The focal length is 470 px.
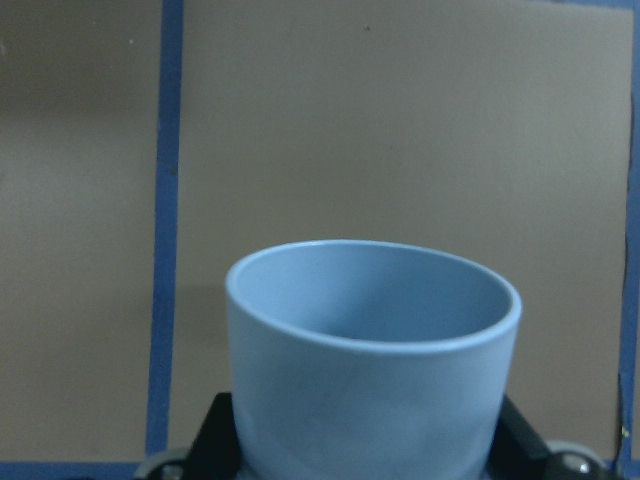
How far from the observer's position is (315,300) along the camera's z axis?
0.17 m

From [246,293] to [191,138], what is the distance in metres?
0.10

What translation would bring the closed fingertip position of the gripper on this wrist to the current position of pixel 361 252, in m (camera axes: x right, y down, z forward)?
(0.004, -0.053, 0.024)

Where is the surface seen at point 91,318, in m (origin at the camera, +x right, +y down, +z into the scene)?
(-0.108, 0.037, 0.218)

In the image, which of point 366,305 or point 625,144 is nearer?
point 366,305

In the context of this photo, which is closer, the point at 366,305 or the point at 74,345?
the point at 366,305

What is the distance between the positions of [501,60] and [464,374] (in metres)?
0.18

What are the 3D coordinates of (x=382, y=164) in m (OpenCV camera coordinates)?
(0.030, -0.037, 0.229)

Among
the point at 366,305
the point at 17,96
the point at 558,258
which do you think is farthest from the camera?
the point at 558,258

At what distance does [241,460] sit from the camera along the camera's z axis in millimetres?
111

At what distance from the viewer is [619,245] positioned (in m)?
0.25

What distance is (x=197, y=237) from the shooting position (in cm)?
22.2

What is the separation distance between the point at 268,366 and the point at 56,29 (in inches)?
7.77

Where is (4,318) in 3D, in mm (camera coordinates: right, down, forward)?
(-147, 36, 214)

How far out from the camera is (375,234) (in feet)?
0.76

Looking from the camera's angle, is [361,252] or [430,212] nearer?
[361,252]

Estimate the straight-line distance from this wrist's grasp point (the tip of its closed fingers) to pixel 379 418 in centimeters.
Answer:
6.0

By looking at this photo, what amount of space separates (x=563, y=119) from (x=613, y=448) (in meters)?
0.18

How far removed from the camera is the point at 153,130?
0.22 m

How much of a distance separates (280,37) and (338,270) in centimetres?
12.1

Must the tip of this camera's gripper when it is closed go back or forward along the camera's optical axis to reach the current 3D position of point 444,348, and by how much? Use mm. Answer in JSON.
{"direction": "back", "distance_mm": 43}

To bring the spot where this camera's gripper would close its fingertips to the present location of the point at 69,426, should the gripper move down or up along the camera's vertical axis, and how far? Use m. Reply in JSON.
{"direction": "down", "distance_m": 0.030}

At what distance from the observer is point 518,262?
239 millimetres

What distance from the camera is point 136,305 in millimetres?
220

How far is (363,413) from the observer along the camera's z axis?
4.04 inches

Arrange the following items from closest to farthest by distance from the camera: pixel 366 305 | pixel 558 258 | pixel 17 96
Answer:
pixel 366 305 → pixel 17 96 → pixel 558 258

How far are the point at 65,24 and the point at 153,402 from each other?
182 millimetres
